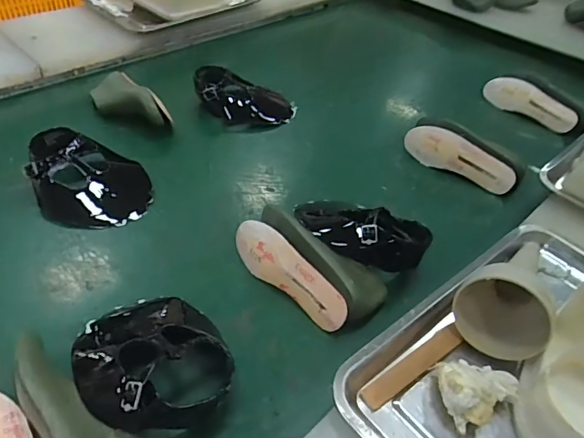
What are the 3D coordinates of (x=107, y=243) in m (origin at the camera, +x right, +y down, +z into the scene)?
(-0.251, 0.033, 0.629)

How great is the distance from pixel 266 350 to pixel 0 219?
42.9cm

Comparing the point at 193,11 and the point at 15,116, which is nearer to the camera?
the point at 15,116

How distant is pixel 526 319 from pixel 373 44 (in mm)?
1030

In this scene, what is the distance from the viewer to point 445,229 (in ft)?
2.358

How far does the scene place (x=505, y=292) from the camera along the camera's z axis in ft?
1.628

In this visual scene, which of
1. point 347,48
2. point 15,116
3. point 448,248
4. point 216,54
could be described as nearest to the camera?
point 448,248

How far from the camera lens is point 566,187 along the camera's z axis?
718mm

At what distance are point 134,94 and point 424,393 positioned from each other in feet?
2.212

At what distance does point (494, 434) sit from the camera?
0.416m

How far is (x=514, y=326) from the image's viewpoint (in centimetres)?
48.1

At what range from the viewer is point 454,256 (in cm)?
66.6

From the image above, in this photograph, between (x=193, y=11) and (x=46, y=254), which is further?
(x=193, y=11)

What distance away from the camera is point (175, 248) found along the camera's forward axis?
62.2cm

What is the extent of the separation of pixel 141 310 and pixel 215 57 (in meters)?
0.769

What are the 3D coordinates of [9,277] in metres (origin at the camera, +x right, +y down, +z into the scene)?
(-0.349, 0.073, 0.571)

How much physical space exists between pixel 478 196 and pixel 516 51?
26.17 inches

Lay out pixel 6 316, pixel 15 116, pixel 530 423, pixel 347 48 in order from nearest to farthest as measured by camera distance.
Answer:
pixel 530 423 < pixel 6 316 < pixel 15 116 < pixel 347 48

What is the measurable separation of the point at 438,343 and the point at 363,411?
0.114m

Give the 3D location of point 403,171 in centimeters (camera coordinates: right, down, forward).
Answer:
(19.4, -8.3, 80.8)

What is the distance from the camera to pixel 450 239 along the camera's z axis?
0.701 metres

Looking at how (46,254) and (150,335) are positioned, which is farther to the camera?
(46,254)

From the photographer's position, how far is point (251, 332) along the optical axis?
0.541 m
